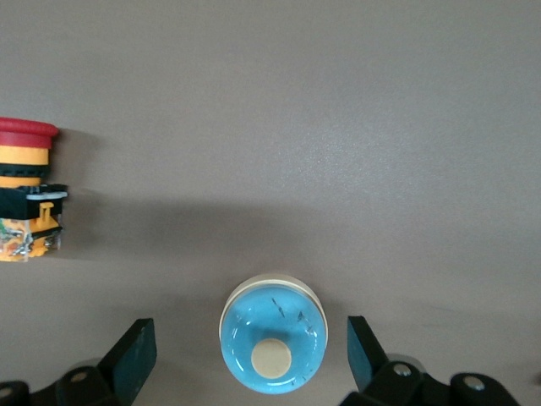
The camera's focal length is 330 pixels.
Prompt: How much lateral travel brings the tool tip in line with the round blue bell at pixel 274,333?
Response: 1.2 centimetres to the right

